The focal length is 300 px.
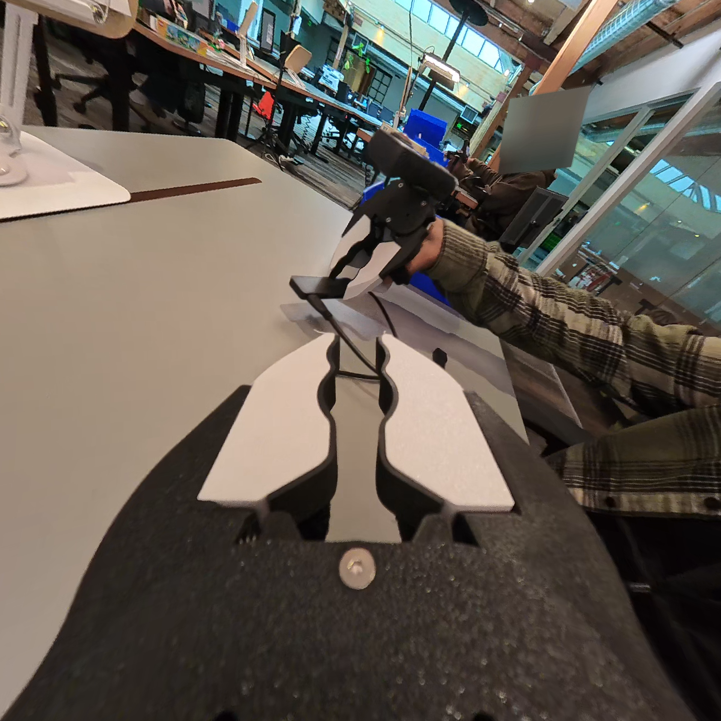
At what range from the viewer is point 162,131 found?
2624 mm

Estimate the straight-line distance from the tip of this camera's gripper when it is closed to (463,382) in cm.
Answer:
32.0

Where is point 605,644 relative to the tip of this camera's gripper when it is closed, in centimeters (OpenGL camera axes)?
(3.7, -5.2, 9.9)

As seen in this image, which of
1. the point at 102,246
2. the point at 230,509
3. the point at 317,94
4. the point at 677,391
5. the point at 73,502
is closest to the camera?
the point at 230,509

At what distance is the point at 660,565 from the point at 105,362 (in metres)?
0.53

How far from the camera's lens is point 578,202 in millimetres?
4323

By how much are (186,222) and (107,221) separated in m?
0.09

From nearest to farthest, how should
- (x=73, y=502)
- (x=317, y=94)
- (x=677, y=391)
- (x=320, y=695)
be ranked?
1. (x=320, y=695)
2. (x=73, y=502)
3. (x=677, y=391)
4. (x=317, y=94)

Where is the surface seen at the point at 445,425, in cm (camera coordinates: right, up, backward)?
(2.3, -1.7, -8.2)

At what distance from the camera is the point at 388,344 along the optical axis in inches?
4.59

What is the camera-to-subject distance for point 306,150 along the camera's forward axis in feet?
14.53

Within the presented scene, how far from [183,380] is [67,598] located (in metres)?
0.13

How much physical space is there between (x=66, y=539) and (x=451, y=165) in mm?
2402

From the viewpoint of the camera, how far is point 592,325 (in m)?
0.43

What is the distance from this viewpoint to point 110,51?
1.82 metres

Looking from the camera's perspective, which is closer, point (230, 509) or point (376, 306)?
point (230, 509)

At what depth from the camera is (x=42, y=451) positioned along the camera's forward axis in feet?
0.55

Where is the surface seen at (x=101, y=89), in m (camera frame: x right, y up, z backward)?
(-1.874, 1.961, -2.192)

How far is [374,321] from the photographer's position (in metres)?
0.43

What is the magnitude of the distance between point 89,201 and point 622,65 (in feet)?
23.48

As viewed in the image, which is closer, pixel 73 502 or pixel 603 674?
pixel 603 674

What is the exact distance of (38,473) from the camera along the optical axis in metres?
0.16

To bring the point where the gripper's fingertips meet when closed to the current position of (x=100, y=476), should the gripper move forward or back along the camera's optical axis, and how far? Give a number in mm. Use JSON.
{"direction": "forward", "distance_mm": 26}

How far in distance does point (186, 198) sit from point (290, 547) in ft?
1.73

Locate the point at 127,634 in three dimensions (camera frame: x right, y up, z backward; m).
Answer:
(-0.032, -0.038, -0.042)

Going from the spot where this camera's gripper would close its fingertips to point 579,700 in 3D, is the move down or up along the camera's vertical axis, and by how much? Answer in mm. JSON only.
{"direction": "down", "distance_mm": 52}

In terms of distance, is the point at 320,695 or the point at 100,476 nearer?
the point at 320,695
